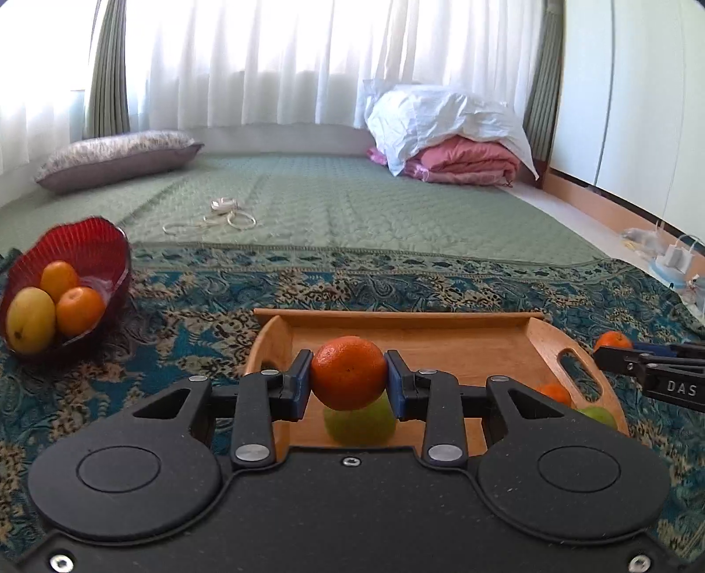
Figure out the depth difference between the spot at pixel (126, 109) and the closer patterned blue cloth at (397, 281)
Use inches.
25.8 inches
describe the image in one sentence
A black gripper holds an orange fruit above a wooden tray on a patterned cloth, with a red bowl of fruit to the left and a bed by a curtained window behind.
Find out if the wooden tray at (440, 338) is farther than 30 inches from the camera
no
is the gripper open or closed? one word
Closed
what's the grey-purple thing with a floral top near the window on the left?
It's a pillow lying on the bed.
